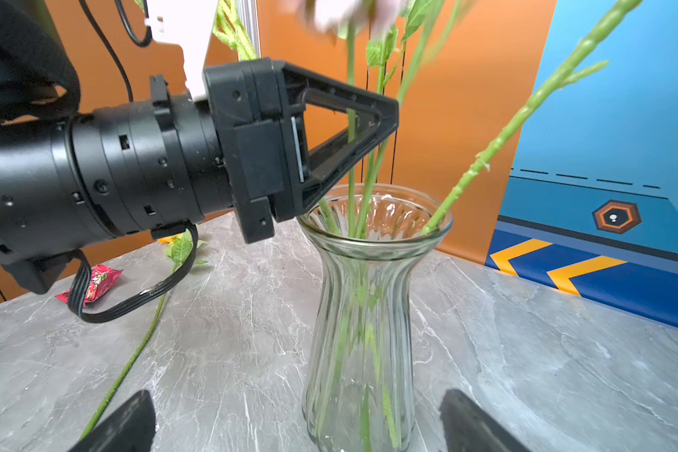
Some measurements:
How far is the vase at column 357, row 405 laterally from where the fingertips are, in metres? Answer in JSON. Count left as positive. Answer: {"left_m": -0.048}
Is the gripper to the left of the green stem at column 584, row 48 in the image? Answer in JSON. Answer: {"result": true}
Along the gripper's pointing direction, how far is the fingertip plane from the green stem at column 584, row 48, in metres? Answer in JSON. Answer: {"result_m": 0.066}
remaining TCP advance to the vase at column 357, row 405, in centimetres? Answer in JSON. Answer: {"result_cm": 8.1}
